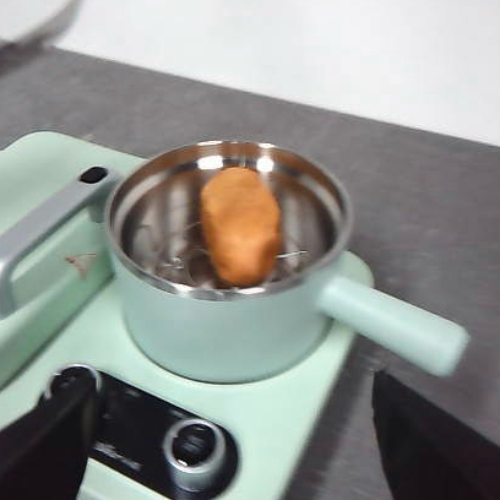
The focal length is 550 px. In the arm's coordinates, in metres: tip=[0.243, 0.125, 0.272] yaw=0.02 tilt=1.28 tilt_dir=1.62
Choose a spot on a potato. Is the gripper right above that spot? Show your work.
Potato: pixel (242, 224)
Spot straight below the gripper: below the picture
Gap right in the picture ~ -0.002 m
Gap up in the picture ~ 0.207 m
Picture right, in the arm's axes = (cos(yaw), sin(yaw)) = (cos(0.02), sin(0.02)) = (1.000, 0.020)
Picture up, in the arm's axes = (-sin(yaw), cos(yaw)) = (-0.020, 1.000)
Move = gap right * picture right + gap up * picture up = -0.002 * (1.000, 0.020) + 0.207 * (-0.020, 1.000) = (-0.006, 0.207) m
Goal = tip + move = (0.243, 0.125) + (-0.006, 0.207) = (0.237, 0.332) m
Length of the move = sqrt((-0.006)**2 + 0.207**2) = 0.207 m
Lined up (within 0.02 m)? 0.207 >= 0.02, so no
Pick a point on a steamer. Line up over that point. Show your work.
Steamer: pixel (223, 304)
Spot straight below the gripper: below the picture
Gap right in the picture ~ -0.012 m
Gap up in the picture ~ 0.142 m
Picture right, in the arm's axes = (cos(yaw), sin(yaw)) = (cos(0.02), sin(0.02)) = (1.000, 0.020)
Picture up, in the arm's axes = (-sin(yaw), cos(yaw)) = (-0.020, 1.000)
Move = gap right * picture right + gap up * picture up = -0.012 * (1.000, 0.020) + 0.142 * (-0.020, 1.000) = (-0.015, 0.142) m
Goal = tip + move = (0.243, 0.125) + (-0.015, 0.142) = (0.228, 0.267) m
Length of the move = sqrt((-0.015)**2 + 0.142**2) = 0.143 m
Lined up already (within 0.02 m)? 0.143 >= 0.02, so no
